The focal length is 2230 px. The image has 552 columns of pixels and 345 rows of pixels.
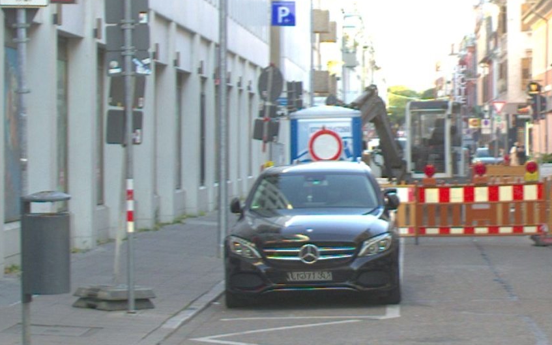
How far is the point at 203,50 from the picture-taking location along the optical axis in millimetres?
46436

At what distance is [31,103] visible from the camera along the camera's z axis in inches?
1112

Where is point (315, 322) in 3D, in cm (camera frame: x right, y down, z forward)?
(37, 137, 2057)

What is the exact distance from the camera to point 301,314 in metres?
21.5

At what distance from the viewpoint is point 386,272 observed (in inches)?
874

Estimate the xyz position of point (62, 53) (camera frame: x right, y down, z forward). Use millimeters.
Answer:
(-2720, -1501, 28456)

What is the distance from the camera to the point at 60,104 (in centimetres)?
2845

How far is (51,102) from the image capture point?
28458mm

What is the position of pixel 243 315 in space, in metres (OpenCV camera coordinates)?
(-0.32, 1.38, 21.84)

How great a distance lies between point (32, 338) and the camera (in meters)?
18.5

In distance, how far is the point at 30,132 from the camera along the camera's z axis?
28.3m

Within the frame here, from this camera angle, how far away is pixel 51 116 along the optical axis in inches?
1120

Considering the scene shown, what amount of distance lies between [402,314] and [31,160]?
8.51 metres
